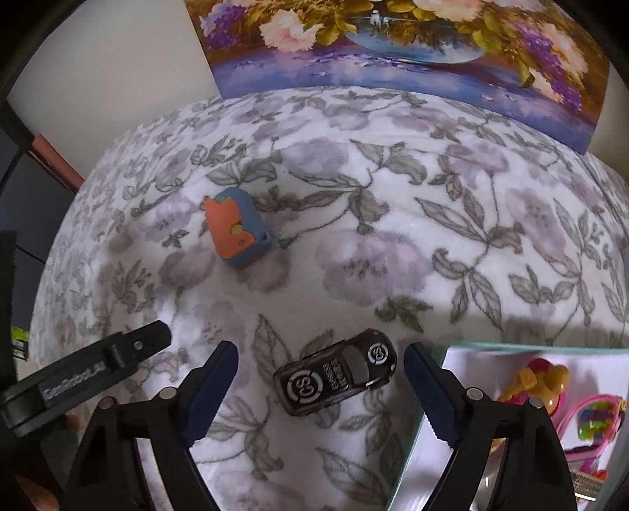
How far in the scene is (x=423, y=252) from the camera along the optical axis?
0.15 metres

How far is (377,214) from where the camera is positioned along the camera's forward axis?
17.0 cm

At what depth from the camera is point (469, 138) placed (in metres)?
0.18

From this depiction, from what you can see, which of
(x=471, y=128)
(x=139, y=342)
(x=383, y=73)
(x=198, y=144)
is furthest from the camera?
(x=198, y=144)

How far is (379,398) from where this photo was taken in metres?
0.13

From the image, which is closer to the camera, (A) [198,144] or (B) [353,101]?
(B) [353,101]

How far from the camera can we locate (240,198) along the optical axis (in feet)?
0.60

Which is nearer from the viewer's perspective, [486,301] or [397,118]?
[486,301]

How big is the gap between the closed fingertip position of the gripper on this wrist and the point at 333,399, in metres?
0.03

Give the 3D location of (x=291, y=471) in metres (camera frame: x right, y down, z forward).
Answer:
(-0.018, 0.130, 0.122)

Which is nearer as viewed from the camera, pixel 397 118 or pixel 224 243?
pixel 224 243

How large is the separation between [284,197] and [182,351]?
15.2cm

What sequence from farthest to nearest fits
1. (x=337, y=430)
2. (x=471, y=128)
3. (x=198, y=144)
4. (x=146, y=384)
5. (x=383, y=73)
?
(x=198, y=144) → (x=383, y=73) → (x=471, y=128) → (x=146, y=384) → (x=337, y=430)

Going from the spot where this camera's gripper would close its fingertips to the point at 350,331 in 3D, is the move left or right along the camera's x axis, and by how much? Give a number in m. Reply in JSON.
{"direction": "right", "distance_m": 0.019}

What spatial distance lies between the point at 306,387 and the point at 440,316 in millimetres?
93

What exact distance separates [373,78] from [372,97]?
0.04 metres

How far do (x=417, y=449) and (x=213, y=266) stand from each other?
20.1 cm

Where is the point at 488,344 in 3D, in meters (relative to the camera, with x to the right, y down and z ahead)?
(0.088, 0.035, 0.099)

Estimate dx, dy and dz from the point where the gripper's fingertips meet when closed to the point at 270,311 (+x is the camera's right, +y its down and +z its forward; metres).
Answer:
(-0.034, -0.012, 0.034)

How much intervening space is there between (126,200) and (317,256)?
0.33 m

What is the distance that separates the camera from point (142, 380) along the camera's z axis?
16.4 centimetres

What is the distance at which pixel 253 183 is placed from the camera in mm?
206

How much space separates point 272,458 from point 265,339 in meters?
0.09

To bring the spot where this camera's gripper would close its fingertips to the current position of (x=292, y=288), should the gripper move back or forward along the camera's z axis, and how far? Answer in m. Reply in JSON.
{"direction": "forward", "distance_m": 0.036}

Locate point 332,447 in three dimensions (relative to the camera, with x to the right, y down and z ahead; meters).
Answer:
(0.009, 0.107, 0.125)

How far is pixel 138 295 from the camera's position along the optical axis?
19.6cm

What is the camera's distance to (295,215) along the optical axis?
185 mm
